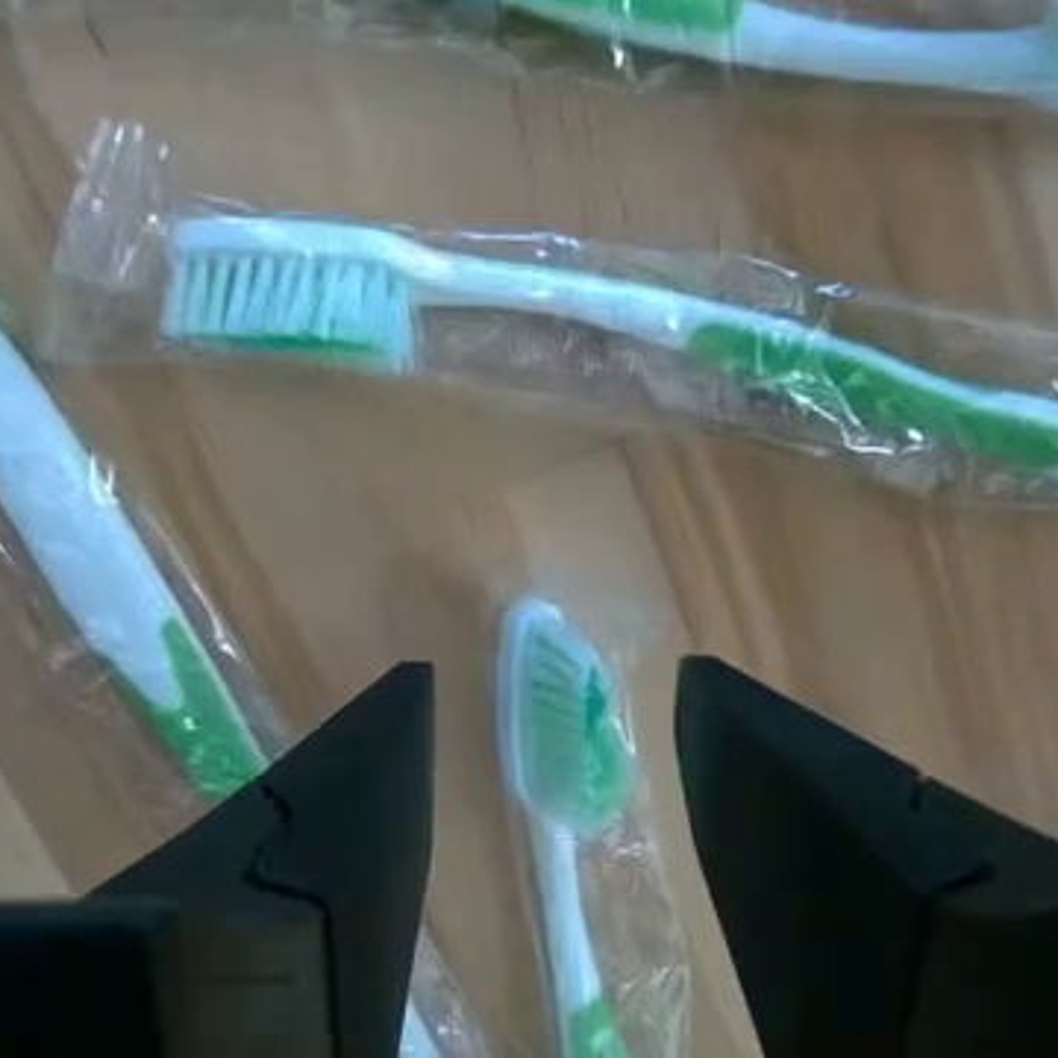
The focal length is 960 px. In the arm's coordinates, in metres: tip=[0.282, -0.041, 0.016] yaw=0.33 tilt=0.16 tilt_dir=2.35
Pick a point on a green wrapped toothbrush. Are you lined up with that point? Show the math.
Green wrapped toothbrush: pixel (556, 771)
Going straight down, the gripper lands at: (569, 632)
Gap right in the picture: about -0.002 m
Gap up in the picture: about -0.021 m
Picture right, in the arm's axes = (cos(yaw), sin(yaw)) = (cos(0.33), sin(0.33)) = (0.946, 0.324)
Picture up, in the arm's axes = (-sin(yaw), cos(yaw)) = (-0.324, 0.946)
Move = gap right * picture right + gap up * picture up = -0.002 * (0.946, 0.324) + (-0.021) * (-0.324, 0.946) = (0.005, -0.021) m
Target = tip + move = (0.282, -0.041) + (0.005, -0.021) = (0.287, -0.062) m
Distance to move = sqrt(0.005^2 + (-0.021)^2) = 0.022 m
Lined up (within 0.02 m)? 0.022 >= 0.02, so no
